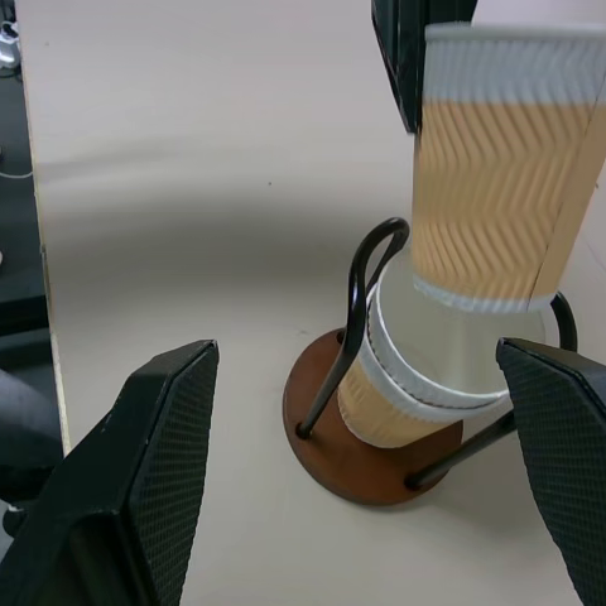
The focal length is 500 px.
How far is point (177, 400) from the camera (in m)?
0.077
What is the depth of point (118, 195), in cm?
34.3
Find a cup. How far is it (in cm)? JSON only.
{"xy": [523, 104], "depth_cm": 12.9}
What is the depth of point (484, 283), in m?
0.161
